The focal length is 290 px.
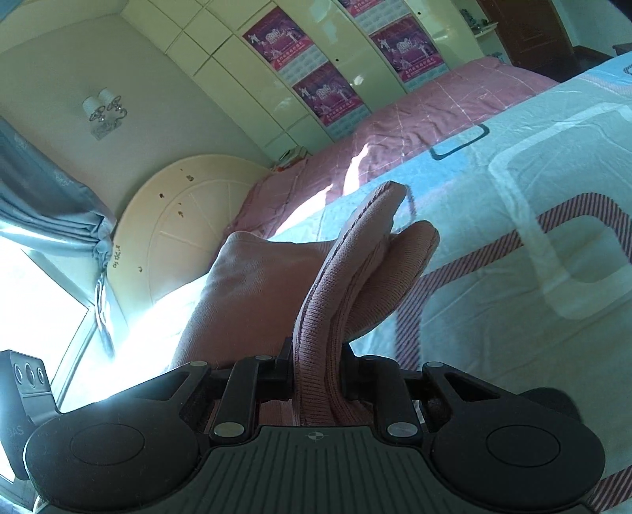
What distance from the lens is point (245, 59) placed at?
1.859m

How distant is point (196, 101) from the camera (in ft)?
6.574

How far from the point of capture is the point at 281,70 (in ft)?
6.304

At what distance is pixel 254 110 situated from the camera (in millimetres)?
2215

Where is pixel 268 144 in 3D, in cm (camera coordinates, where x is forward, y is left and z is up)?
(244.8, 42.6, 115.8)

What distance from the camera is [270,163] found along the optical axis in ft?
8.282

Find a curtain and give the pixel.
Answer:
(44,222)

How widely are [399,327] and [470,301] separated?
7.0 centimetres

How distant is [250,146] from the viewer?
2386 millimetres

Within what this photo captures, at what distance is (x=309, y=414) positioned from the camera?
0.092 meters

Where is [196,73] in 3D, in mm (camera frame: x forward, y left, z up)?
(1960, 1023, 1715)

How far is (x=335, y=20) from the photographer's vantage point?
155.7 centimetres

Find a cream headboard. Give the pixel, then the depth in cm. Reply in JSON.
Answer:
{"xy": [190, 222], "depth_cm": 161.0}

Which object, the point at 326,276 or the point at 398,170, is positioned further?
the point at 398,170

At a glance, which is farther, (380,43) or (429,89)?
(380,43)

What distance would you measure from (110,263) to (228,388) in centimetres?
143.0

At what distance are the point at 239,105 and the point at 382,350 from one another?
2.557 m

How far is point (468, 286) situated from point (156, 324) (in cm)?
86.5

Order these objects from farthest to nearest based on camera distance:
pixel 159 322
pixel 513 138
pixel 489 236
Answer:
pixel 159 322
pixel 513 138
pixel 489 236
